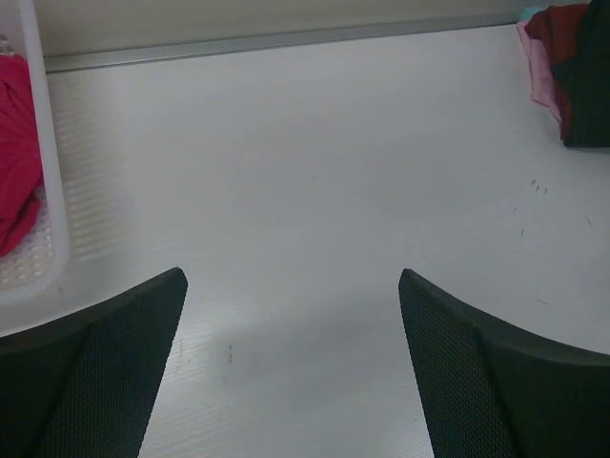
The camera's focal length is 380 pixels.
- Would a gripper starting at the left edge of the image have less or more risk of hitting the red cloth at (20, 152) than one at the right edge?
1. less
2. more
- 2
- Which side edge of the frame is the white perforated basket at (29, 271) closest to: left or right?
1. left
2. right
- 1
